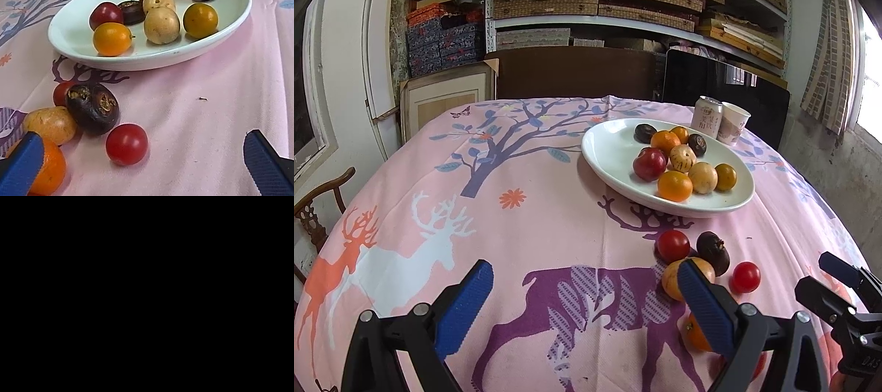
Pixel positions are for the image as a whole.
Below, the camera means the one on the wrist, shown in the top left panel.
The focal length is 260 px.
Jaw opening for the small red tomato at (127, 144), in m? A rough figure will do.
0.03 m
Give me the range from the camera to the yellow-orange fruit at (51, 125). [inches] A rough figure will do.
7 in
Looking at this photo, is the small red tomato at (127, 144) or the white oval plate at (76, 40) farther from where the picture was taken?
The white oval plate
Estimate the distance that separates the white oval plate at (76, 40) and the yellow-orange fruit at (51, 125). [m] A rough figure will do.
0.16 m
